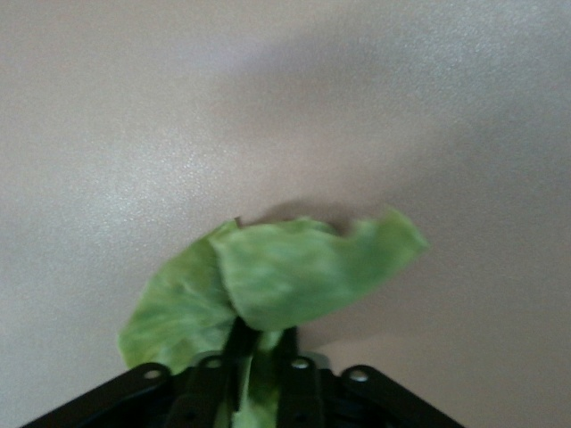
**Question:** How far is the point at (542, 199) from where the picture was taken?
(A) 26.8 cm
(B) 14.2 cm
**Answer:** (B)

**Question:** Please determine whether the point at (82, 94) is closer to the camera than the point at (323, 357).
(A) Yes
(B) No
**Answer:** (A)

**Question:** Find the depth of the point at (137, 333).
(A) 122.8 cm
(B) 28.8 cm
(C) 13.9 cm
(D) 59.5 cm
**Answer:** (C)

